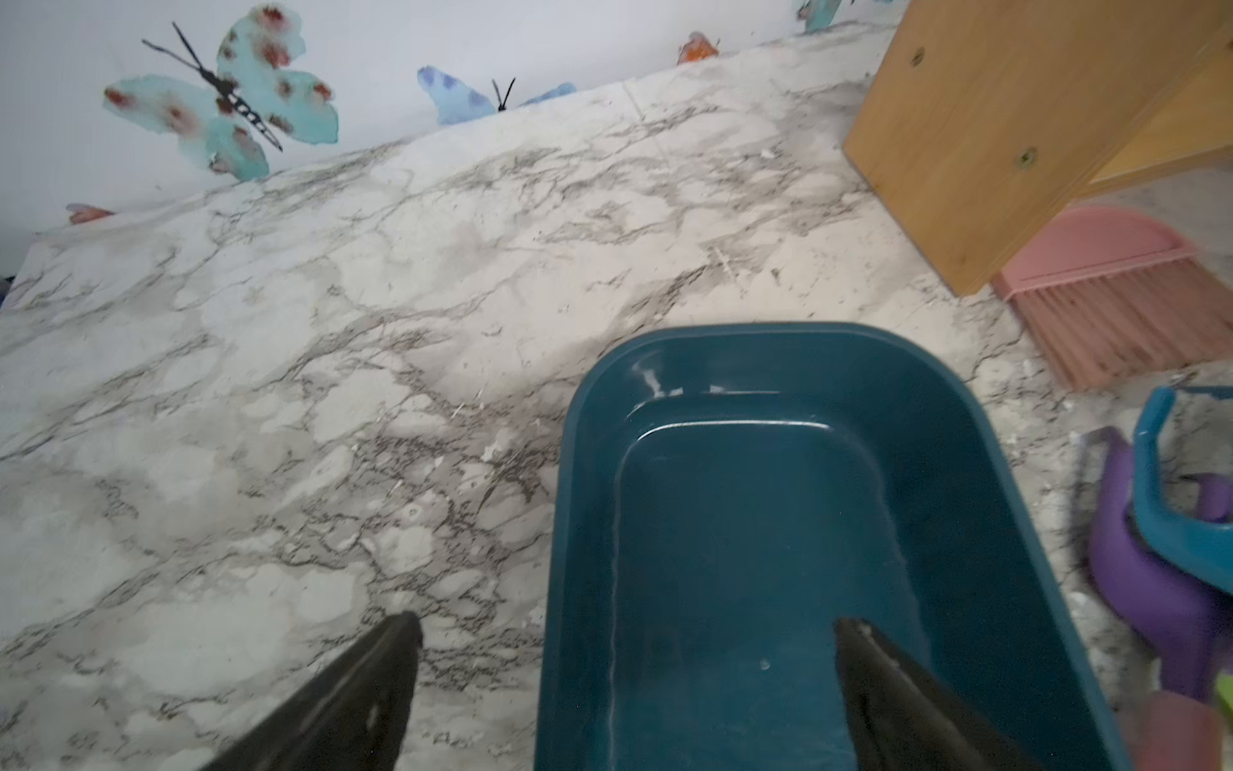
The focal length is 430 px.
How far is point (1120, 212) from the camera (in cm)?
28.7
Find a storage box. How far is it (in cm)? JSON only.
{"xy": [767, 507], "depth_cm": 21.5}
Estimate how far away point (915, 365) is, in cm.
18.9
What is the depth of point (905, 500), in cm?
20.6
